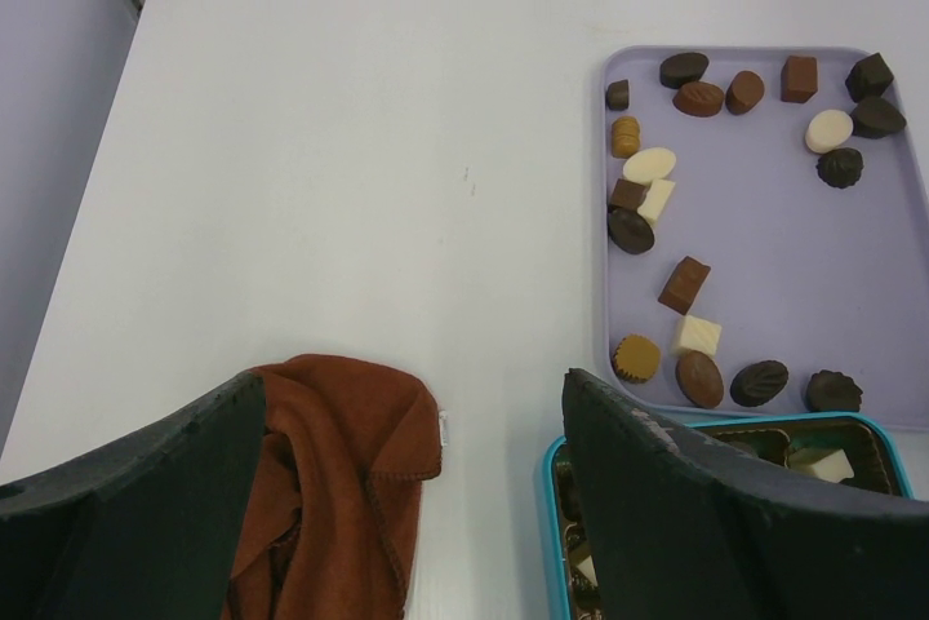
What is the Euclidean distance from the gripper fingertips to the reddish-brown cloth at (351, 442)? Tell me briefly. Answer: 23.2 cm.
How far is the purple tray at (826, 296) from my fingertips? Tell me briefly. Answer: approx 36.0 cm
